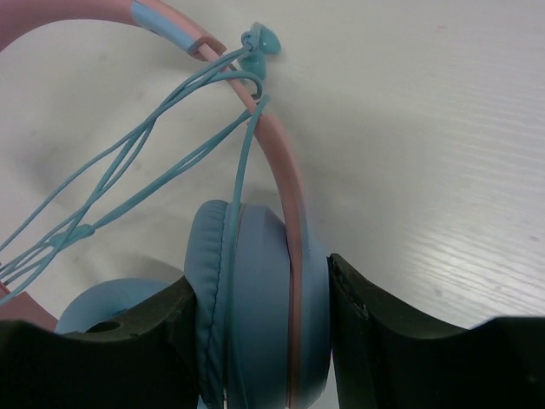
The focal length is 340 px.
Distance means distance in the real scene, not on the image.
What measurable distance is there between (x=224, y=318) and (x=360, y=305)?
0.039m

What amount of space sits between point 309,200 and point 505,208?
0.097 m

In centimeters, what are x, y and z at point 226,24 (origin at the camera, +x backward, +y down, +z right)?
(-20.7, -10.9, -2.8)

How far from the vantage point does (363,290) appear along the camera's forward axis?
0.316 feet

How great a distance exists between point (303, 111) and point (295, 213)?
0.094 m

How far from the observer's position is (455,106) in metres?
0.171

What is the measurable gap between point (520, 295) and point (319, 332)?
117 millimetres

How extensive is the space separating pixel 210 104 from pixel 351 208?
0.106 metres

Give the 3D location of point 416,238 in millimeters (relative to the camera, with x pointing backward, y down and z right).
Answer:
(-175, 18, 74)

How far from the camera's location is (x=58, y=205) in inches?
9.61

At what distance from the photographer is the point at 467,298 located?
0.168 m

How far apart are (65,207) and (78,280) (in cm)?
5.3

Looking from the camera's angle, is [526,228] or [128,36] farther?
[128,36]

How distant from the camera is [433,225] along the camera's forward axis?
0.568ft

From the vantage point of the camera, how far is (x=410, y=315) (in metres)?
0.078

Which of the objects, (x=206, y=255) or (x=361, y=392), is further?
(x=206, y=255)

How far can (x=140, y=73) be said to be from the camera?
224 mm

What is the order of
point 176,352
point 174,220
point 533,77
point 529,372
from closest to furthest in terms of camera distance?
1. point 529,372
2. point 176,352
3. point 533,77
4. point 174,220

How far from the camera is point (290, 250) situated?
4.56 inches

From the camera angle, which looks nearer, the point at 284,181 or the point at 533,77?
the point at 284,181

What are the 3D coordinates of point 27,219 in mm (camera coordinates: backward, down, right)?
(-253, 11, -184)

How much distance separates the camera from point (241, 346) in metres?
0.098

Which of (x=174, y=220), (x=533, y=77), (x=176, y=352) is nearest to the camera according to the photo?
(x=176, y=352)
